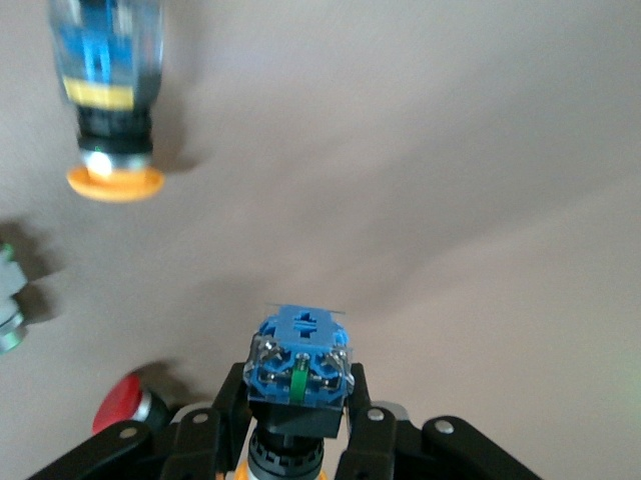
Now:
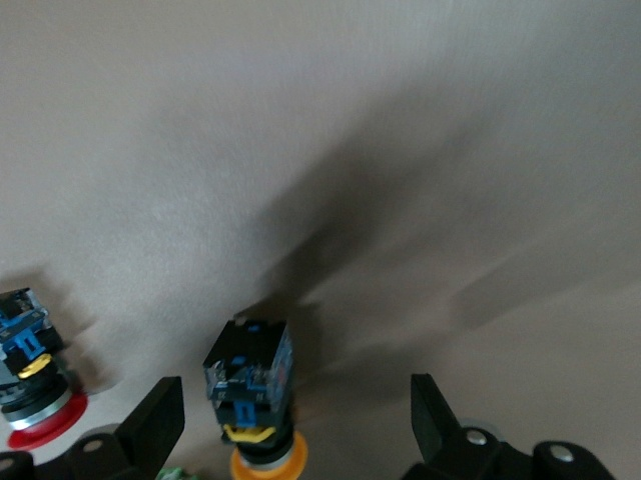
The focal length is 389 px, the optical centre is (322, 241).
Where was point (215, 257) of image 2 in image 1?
out of view
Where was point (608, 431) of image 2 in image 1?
[457, 190]
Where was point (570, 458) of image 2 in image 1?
on the gripper
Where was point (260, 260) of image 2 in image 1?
out of view
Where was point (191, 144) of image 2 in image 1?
out of view
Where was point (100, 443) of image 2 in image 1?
on the gripper
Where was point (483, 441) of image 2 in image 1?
on the gripper
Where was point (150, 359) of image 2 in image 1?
out of view
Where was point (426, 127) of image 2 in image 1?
out of view
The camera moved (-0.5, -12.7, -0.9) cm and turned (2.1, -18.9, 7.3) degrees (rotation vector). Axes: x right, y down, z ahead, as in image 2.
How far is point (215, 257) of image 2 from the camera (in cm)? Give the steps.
In image 1: out of view, so can't triangulate
Depth ≈ 17.8 cm
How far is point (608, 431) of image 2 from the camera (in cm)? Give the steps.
In image 1: (457, 190)
Lens distortion: small
With the camera's turn undone = (457, 190) rotated by (-2.1, 18.9, -7.3) degrees = (616, 167)
Parallax in y = 167 - 431 = -264 px
Pixels from centre = 167 - 241 = -74 px
Depth = (focal length * move down - pixels from centre * move ahead) / parallax = (389 * (-12.7) - (-74) * (-0.9)) / (-264) = (-4940.3 - 66.6) / (-264) = -5006.9 / (-264) = 19.0 cm
